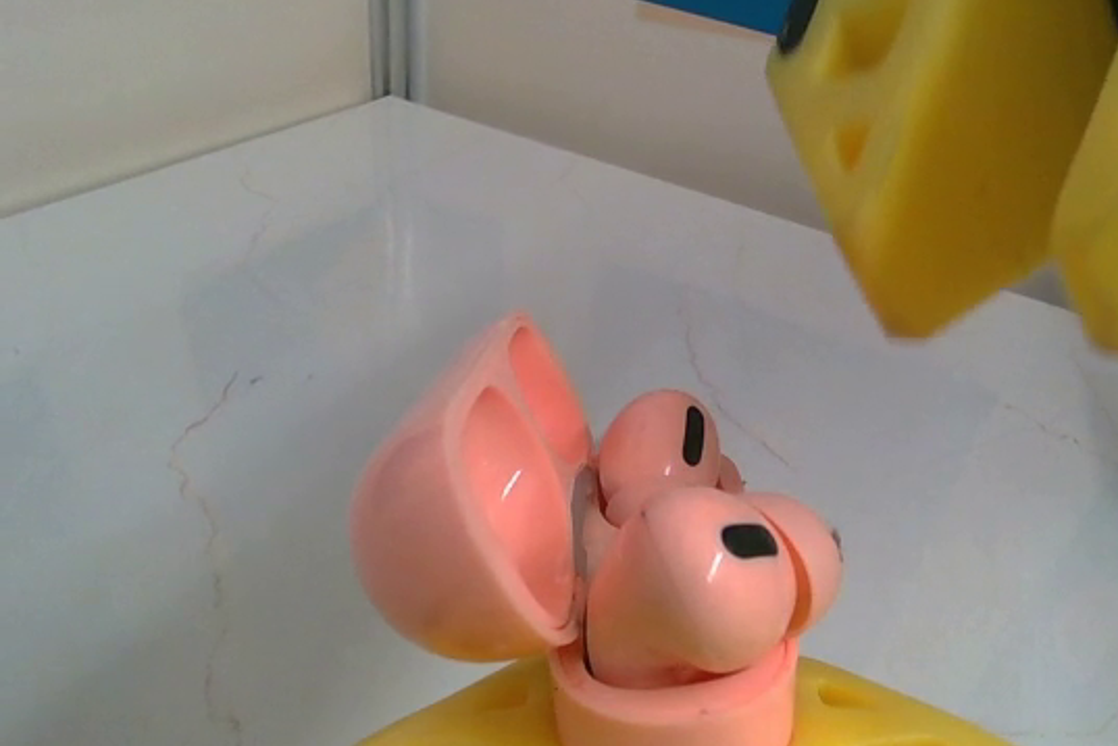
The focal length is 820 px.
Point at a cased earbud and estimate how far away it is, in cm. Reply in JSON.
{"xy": [692, 592], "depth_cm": 5.8}
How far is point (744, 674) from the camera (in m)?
0.065
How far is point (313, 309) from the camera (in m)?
0.461
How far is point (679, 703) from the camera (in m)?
0.062
